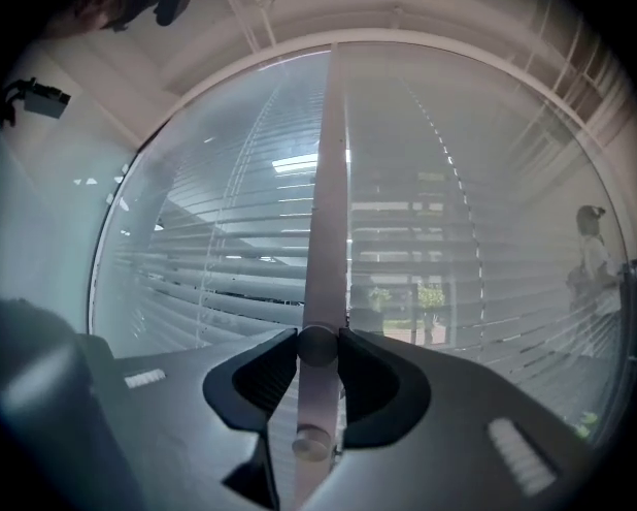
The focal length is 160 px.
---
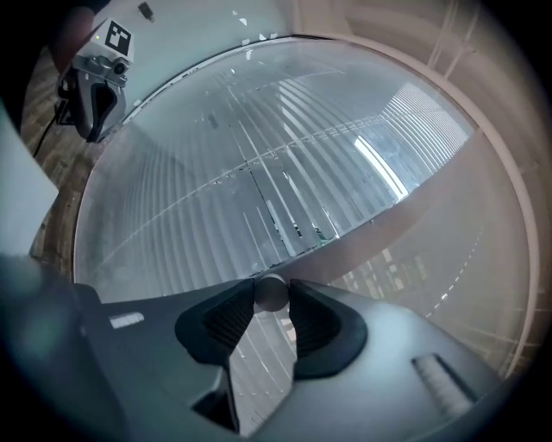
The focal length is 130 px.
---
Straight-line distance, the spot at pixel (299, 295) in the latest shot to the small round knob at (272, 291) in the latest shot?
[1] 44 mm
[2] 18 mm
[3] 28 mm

3

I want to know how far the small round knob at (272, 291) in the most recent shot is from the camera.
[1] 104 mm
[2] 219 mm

1

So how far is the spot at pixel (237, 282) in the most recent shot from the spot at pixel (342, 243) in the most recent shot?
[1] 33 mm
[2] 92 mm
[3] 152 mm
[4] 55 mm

2

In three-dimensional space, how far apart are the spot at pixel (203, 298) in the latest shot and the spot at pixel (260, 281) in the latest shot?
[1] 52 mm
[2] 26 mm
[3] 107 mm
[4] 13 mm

1

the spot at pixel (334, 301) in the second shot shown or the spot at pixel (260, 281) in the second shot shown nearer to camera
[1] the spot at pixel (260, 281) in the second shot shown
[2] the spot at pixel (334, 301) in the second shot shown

2

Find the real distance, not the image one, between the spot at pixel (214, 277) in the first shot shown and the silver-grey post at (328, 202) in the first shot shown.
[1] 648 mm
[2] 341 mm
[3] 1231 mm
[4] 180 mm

4

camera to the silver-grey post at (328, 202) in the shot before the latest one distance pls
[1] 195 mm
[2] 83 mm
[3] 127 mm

3

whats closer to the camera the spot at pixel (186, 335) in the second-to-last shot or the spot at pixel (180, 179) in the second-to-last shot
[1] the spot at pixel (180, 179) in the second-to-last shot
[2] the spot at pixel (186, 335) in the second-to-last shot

2

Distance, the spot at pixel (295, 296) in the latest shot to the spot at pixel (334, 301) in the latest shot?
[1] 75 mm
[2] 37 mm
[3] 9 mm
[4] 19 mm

2

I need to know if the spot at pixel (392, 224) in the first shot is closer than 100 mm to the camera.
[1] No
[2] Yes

1

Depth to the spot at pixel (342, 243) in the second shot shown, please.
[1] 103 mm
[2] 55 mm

1

